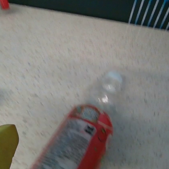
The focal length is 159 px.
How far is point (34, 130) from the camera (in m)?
0.215
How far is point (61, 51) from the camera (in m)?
0.332
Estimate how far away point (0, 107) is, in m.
0.231
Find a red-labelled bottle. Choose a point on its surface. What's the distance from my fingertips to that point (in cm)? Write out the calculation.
Where the fingertips would meet: at (96, 132), depth ≈ 9.3 cm
Red-labelled bottle: at (79, 142), depth ≈ 15.5 cm
Forward = object depth - fingertip depth = 15.5 - 9.3 = 6.2 cm
Right of the fingertips ≈ -1.6 cm
Down from the fingertips ≈ 3.3 cm
Distance = √(forward² + right² + down²) = √(6.2² + (-1.6)² + 3.3²) = 7.2 cm
